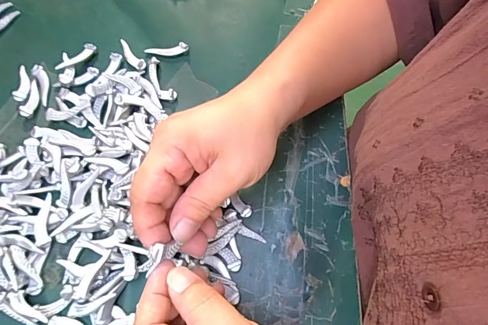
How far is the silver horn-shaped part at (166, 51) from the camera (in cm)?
32.6
